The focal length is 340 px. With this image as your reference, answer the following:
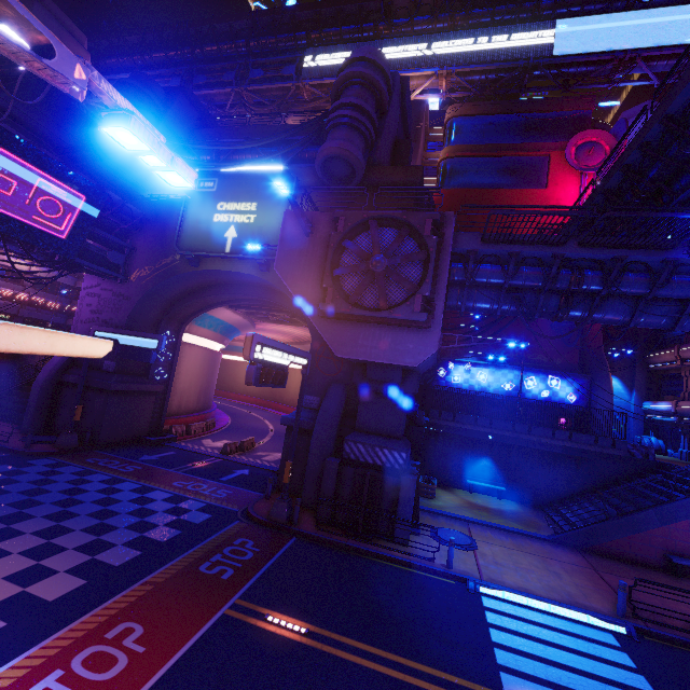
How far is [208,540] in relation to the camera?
40.9ft

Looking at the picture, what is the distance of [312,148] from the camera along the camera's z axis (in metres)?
21.9

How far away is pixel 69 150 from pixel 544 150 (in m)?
38.0

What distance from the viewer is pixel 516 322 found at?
3167 cm

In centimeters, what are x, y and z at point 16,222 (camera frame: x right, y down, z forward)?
(-1607, -599, 1689)

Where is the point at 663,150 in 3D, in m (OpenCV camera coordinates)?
(14.23, -8.69, 15.41)

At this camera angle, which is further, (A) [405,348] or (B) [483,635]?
(A) [405,348]

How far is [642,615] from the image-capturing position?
38.2 feet

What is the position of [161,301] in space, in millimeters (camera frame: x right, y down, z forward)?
(-13037, -3097, 24469)

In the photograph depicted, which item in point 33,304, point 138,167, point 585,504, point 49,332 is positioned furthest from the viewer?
point 33,304

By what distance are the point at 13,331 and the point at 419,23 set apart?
48418mm

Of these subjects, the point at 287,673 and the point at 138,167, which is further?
the point at 138,167

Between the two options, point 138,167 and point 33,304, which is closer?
point 138,167

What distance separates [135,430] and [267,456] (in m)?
9.42

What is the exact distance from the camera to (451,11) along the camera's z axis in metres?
34.1

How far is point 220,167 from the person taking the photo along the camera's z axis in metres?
21.0

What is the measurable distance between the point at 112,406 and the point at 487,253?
77.7 ft

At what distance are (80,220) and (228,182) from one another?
8495mm

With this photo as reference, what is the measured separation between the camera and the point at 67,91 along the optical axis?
2072mm

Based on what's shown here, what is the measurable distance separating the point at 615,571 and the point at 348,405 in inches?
535

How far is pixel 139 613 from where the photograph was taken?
8.45 metres

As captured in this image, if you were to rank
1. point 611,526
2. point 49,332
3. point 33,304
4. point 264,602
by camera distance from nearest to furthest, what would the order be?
point 49,332 < point 264,602 < point 611,526 < point 33,304

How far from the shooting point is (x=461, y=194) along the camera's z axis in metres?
34.7
